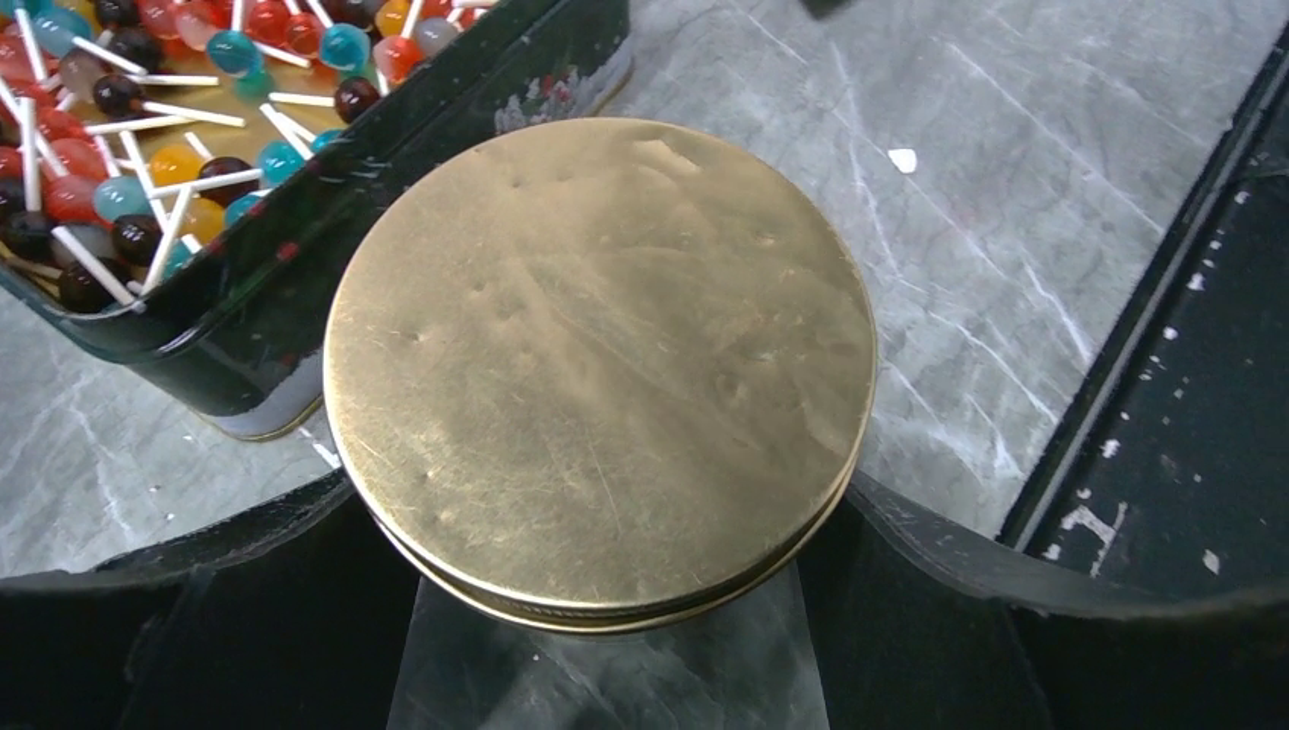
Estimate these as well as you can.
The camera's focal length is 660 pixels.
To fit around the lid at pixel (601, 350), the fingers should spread 7.6 centimeters.
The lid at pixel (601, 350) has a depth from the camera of 9.2 centimeters.
